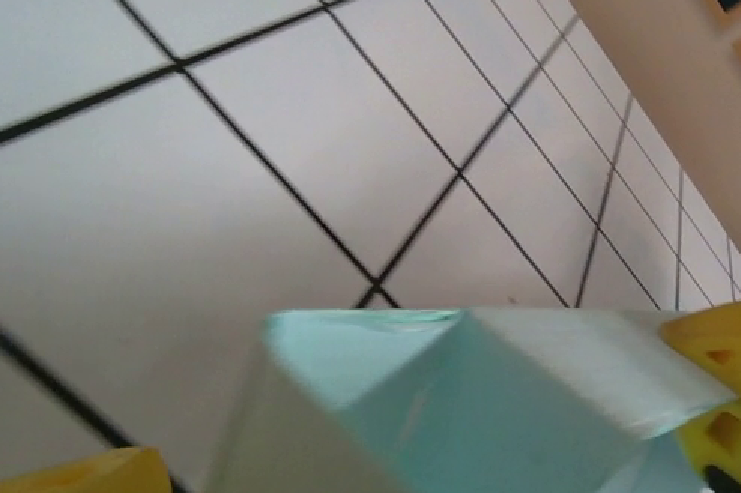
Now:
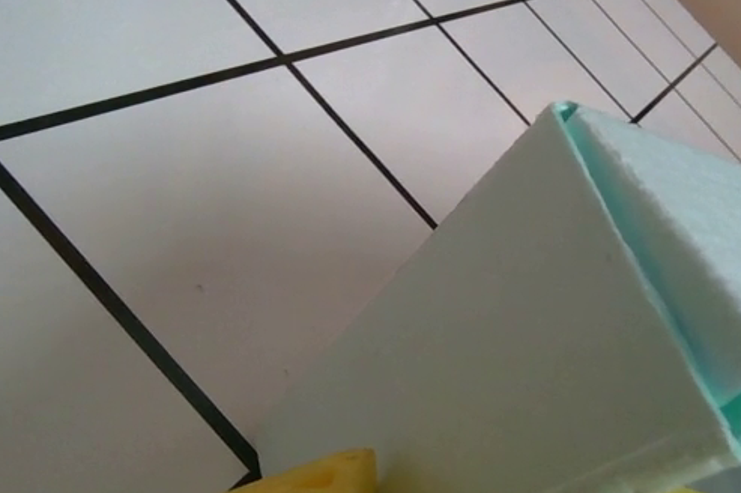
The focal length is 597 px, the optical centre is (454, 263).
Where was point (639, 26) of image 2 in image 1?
[512, 0]
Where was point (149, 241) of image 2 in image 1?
[68, 294]
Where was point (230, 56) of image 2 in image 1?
[124, 65]
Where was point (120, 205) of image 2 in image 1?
[32, 257]
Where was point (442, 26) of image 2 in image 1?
[334, 12]
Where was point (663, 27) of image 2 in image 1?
[533, 0]
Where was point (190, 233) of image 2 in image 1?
[108, 280]
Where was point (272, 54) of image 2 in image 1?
[168, 60]
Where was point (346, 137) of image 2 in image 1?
[250, 152]
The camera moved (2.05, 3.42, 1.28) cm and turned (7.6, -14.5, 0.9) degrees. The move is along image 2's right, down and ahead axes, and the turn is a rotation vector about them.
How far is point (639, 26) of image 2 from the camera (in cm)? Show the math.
Same point in image 1: (512, 0)
Lens distortion: small
Without the rotation = (512, 0) rotated by (-7.6, 14.5, -0.9) degrees = (661, 76)
Disparity in y = 76 - 26 = 50 px
Pixels from centre = 76 - 263 = -187 px
Depth = (focal length * move down - pixels from centre * move ahead) / disparity = (597 * 3.42 - (-187) * 1.28) / 50 = (2041.74 - (-239.36)) / 50 = 2281.1 / 50 = 45.6 cm
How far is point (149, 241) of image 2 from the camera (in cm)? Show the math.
Same point in image 1: (68, 294)
Lens distortion: small
Without the rotation = (68, 294) rotated by (-7.6, 14.5, -0.9) degrees = (253, 371)
Disparity in y = 371 - 241 = 130 px
Pixels from centre = 371 - 263 = 108 px
Depth = (focal length * move down - pixels from centre * move ahead) / disparity = (597 * 3.42 - 108 * 1.28) / 130 = (2041.74 - 138.24) / 130 = 1903.5 / 130 = 14.6 cm
